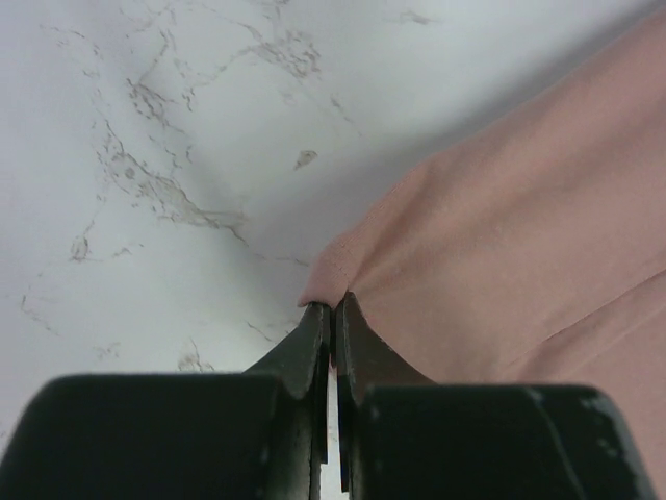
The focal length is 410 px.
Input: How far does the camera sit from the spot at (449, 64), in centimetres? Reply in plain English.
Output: It's roughly 17.5 centimeters from the lens.
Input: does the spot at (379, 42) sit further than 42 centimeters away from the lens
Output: no
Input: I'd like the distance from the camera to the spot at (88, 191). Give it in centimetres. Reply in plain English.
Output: I'd say 18.0 centimeters.
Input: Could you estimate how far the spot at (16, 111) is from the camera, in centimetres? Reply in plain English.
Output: The depth is 17.4 centimeters.
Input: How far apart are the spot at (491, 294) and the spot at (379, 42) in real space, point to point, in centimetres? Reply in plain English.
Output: Close to 12.3 centimeters.
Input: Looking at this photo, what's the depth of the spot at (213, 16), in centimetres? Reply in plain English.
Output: Depth: 16.9 centimeters.
